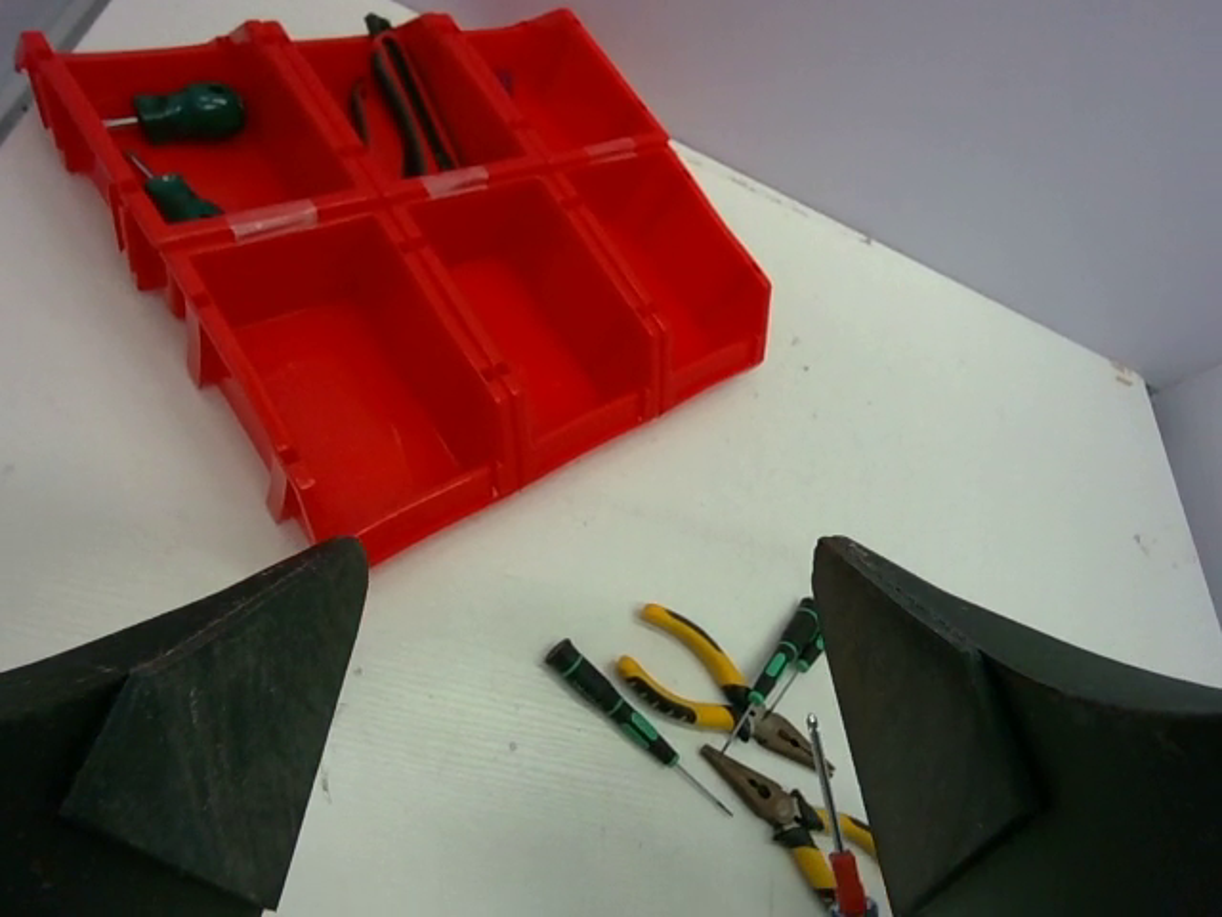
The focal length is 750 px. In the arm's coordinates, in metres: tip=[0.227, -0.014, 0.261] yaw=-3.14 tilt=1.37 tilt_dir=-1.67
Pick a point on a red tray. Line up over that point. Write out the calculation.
Red tray: pixel (422, 342)
Where the gripper would land: (366, 723)
Offset right in the image ≈ -0.005 m (measured in the arm's xy plane; from this camera angle, the point appears right of the landing spot)
Offset up in the image ≈ 0.202 m
Image right, in the arm's axes = (cos(yaw), sin(yaw)) = (cos(-3.14), sin(-3.14)) = (-1.000, -0.002)
Image up, in the arm's axes = (-sin(yaw), cos(yaw)) = (0.002, -1.000)
Move = offset right × image right + offset up × image up = -0.005 × (-1.000, -0.002) + 0.202 × (0.002, -1.000) = (0.005, -0.202) m
New position = tip + move = (0.227, -0.014) + (0.005, -0.202) = (0.232, -0.216) m
Length of the move = √(0.005² + (-0.202)²) = 0.202 m
Lined up before the move (within 0.02 m)? 0.202 ≥ 0.02, so no
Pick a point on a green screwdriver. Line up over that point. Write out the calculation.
Green screwdriver: pixel (205, 109)
Where the gripper would land: (366, 723)
Offset right in the image ≈ -0.149 m
Offset up in the image ≈ 0.341 m
Image right, in the arm's axes = (cos(yaw), sin(yaw)) = (cos(-3.14), sin(-3.14)) = (-1.000, -0.002)
Image up, in the arm's axes = (-sin(yaw), cos(yaw)) = (0.002, -1.000)
Move = offset right × image right + offset up × image up = -0.149 × (-1.000, -0.002) + 0.341 × (0.002, -1.000) = (0.150, -0.341) m
New position = tip + move = (0.227, -0.014) + (0.150, -0.341) = (0.377, -0.355) m
Length of the move = √(0.150² + (-0.341)²) = 0.373 m
Lined up before the move (within 0.02 m)? 0.373 ≥ 0.02, so no
